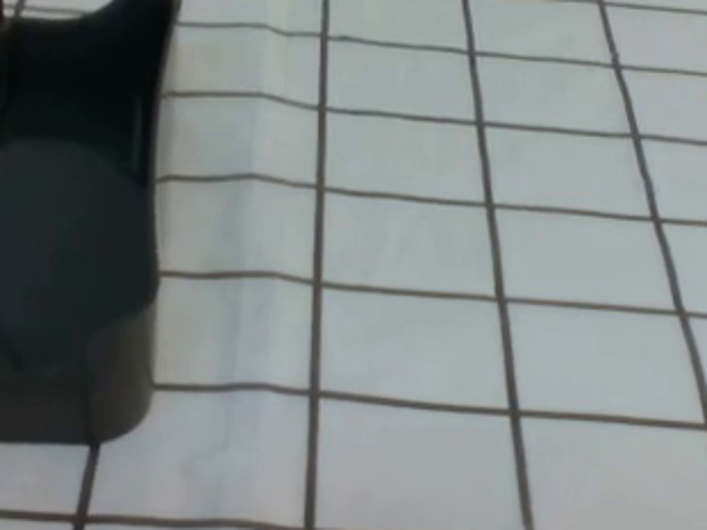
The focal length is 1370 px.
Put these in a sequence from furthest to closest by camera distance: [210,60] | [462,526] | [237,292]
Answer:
[210,60] → [237,292] → [462,526]

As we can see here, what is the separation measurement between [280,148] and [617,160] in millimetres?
102

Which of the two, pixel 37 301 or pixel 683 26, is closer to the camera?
pixel 37 301

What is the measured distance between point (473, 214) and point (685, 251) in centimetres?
6.0

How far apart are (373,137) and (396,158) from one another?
11 mm

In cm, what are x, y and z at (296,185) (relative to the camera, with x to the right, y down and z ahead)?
(-1.6, -2.3, 39.1)

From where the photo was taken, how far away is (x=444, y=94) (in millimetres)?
433

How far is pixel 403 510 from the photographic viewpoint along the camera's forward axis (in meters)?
0.309

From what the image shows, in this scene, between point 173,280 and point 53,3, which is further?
point 53,3

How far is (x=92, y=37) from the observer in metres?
0.402

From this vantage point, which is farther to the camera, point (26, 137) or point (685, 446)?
point (26, 137)

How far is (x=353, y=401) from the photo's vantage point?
33.2 centimetres

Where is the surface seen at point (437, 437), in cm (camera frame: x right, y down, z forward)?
(2.0, 4.1, 32.6)

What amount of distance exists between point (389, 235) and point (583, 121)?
0.289ft

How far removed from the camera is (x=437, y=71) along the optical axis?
1.450 ft

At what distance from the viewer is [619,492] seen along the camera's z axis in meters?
0.320

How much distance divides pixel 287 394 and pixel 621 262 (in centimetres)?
10.8

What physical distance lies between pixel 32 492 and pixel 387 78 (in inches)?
7.50

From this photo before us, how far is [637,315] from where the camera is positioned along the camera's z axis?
1.203ft

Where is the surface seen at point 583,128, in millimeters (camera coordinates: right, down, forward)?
(71, -42, 427)

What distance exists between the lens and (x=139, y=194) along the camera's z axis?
1.240 feet

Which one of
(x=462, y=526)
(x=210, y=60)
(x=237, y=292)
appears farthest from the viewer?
(x=210, y=60)

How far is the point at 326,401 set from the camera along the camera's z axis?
33.1 cm
